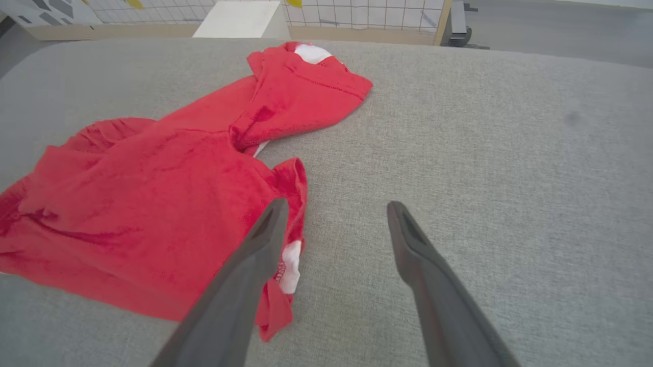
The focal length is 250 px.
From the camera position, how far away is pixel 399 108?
0.756 ft

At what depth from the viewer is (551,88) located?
0.229m

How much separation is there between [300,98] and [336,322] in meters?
0.178

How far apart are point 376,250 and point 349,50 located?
229 millimetres

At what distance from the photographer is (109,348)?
0.557 ft

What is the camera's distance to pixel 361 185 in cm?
19.7

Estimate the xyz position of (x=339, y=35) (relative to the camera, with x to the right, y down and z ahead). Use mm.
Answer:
(43, -464, 797)

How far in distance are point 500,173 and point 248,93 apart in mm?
222

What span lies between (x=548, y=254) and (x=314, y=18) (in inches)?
32.80

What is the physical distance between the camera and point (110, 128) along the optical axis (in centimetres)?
20.9

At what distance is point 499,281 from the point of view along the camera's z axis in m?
0.159

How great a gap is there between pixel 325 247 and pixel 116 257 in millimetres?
145

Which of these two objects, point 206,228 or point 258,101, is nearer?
point 206,228

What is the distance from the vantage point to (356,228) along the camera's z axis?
18.3cm

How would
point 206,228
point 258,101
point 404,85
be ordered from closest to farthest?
point 206,228 < point 258,101 < point 404,85

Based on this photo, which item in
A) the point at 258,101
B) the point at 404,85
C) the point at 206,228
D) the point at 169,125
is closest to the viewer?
the point at 206,228

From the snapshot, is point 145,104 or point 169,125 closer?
point 169,125

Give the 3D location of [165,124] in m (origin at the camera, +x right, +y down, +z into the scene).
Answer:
(-0.125, -0.044, 0.192)

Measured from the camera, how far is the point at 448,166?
0.198 metres

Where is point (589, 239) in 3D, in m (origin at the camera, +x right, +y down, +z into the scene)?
(0.181, 0.041, 0.165)

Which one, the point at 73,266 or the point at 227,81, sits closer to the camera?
the point at 73,266

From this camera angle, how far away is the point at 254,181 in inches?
6.80

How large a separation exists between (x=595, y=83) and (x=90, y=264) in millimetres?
455
